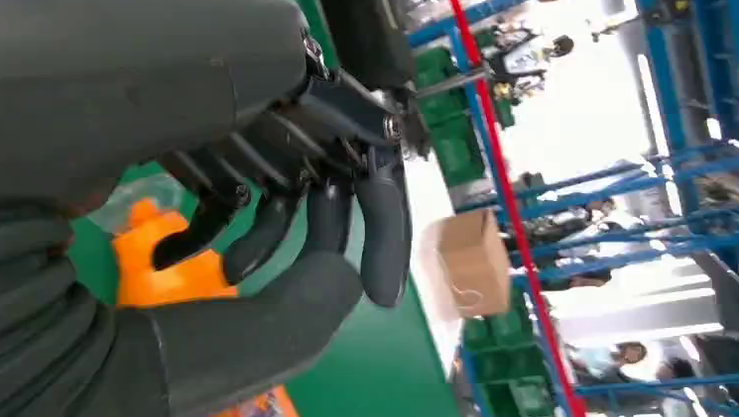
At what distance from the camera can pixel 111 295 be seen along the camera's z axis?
1.000ft

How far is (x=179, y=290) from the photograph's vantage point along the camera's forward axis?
0.308m

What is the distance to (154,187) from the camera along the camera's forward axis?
342mm

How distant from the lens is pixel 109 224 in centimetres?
31.0
